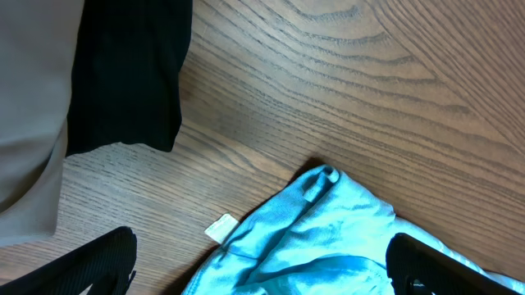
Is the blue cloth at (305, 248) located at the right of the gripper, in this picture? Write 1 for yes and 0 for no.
1

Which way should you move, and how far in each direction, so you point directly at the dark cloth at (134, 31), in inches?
You'd go 1.9 inches to the left and 2.7 inches up.

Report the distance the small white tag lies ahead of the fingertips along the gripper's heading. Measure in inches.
4.0 inches ahead.

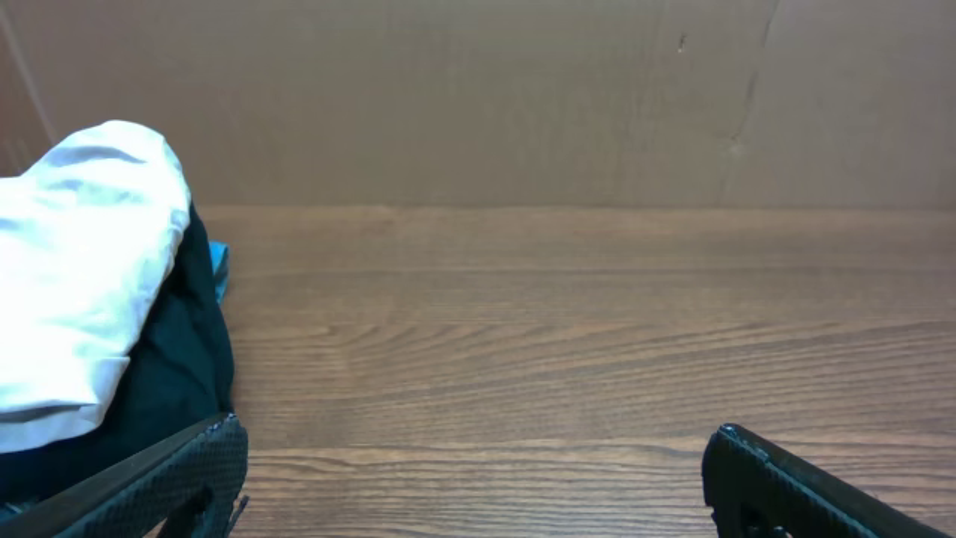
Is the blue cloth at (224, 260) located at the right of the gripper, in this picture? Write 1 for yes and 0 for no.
0

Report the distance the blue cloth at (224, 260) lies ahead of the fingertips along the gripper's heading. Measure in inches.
11.8 inches ahead.

